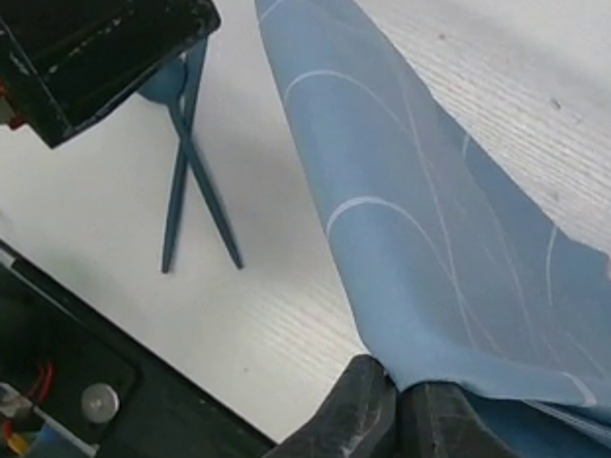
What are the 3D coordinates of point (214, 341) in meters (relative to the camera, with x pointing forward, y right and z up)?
(0.565, -0.064, -0.082)

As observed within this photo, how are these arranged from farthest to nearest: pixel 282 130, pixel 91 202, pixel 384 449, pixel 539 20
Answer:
pixel 91 202
pixel 282 130
pixel 539 20
pixel 384 449

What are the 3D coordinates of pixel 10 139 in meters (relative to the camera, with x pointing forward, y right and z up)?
(0.627, -0.223, 0.067)

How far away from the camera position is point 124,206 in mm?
593

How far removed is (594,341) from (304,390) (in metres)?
0.202

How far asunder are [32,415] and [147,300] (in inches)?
5.06

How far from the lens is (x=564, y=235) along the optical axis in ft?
1.598

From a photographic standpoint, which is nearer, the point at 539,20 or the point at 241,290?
the point at 539,20

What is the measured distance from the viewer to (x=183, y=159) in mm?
577

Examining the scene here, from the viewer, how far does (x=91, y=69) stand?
0.295 meters

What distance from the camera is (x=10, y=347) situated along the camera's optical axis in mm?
563

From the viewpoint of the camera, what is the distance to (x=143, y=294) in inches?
23.01

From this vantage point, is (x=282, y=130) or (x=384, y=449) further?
(x=282, y=130)

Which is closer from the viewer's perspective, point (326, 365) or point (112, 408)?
point (326, 365)

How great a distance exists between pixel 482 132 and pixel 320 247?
0.450 ft

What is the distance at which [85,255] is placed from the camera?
602mm

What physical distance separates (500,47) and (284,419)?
29.6cm

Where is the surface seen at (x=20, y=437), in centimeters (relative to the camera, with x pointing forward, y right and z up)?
(61.0, -21.5, -16.0)

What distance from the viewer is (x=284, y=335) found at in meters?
0.548

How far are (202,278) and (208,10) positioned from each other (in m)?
0.282

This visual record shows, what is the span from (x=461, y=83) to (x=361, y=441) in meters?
0.449

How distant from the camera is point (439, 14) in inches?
20.62

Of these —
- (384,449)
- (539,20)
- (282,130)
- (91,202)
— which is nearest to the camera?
(384,449)
